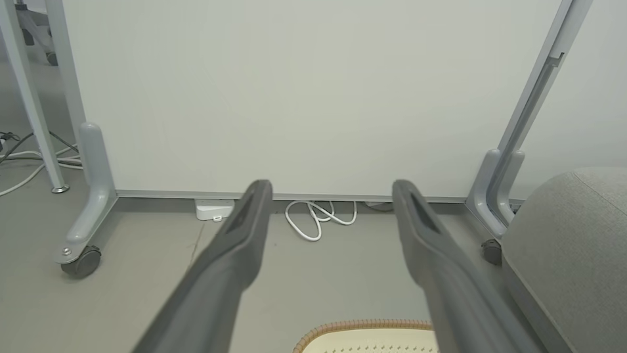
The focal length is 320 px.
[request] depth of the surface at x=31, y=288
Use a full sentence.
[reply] The camera sees the surface at x=31, y=288 at a depth of 62.9cm.
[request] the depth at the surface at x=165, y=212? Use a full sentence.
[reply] The camera sees the surface at x=165, y=212 at a depth of 83.9cm.
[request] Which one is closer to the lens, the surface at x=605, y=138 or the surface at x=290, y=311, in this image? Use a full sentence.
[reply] From the camera's viewpoint, the closer of the surface at x=605, y=138 and the surface at x=290, y=311 is the surface at x=290, y=311.
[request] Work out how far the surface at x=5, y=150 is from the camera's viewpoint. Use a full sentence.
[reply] The range from the camera to the surface at x=5, y=150 is 97.6cm.
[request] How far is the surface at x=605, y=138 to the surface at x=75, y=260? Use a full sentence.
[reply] distance from the surface at x=605, y=138 to the surface at x=75, y=260 is roughly 132.4cm
